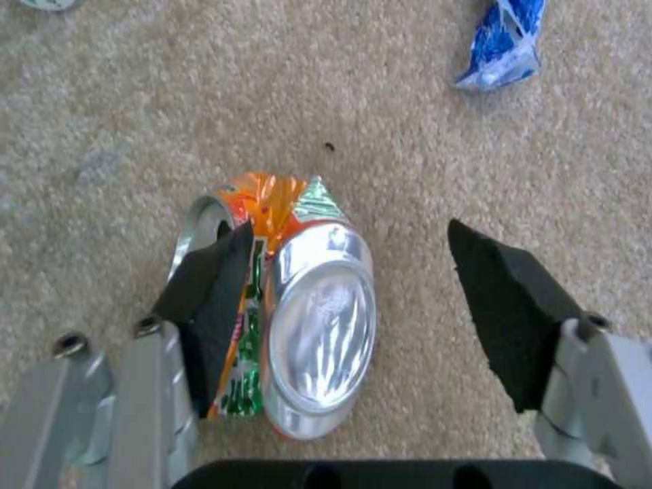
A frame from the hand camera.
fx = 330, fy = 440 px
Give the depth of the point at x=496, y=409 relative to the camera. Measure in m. Its depth is about 0.167 m.
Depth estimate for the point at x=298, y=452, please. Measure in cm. 15.1 cm, roughly.
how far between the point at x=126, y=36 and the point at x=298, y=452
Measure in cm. Around 18.0 cm.
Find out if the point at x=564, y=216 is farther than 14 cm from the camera Yes.
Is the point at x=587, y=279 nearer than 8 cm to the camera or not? No.
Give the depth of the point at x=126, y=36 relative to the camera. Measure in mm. Somewhere near 170 mm.
